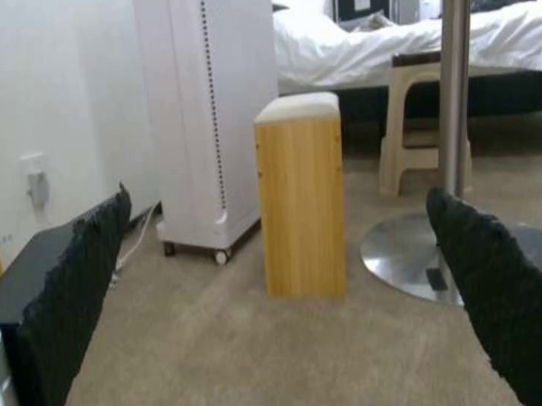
The camera sees the spot at x=20, y=88 at a depth of 115 centimeters.
Measured point to point, the spot at x=371, y=120 and the spot at x=106, y=347 are 170 centimeters apart.
The additional distance from the camera to the spot at x=144, y=139, beyond the spot at x=262, y=325, is 71 centimeters.
From where the picture was taken, the spot at x=371, y=120 is about 214 centimeters away.
Relative to the camera, the spot at x=106, y=347 sits at a depth of 95 centimeters.
